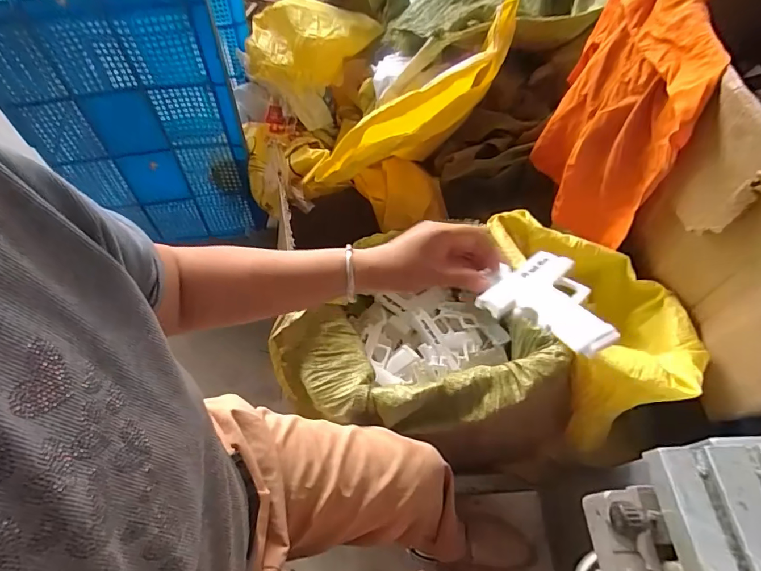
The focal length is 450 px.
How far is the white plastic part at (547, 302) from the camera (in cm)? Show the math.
Endpoints: (490, 285), (619, 340)
True size ≈ 13.7 cm
Size in the image = √((619 - 490)² + (340 - 285)²) = 140 px
Depth = focal length · true size / size in the image = 450 · 13.7 / 140 = 44.0 cm
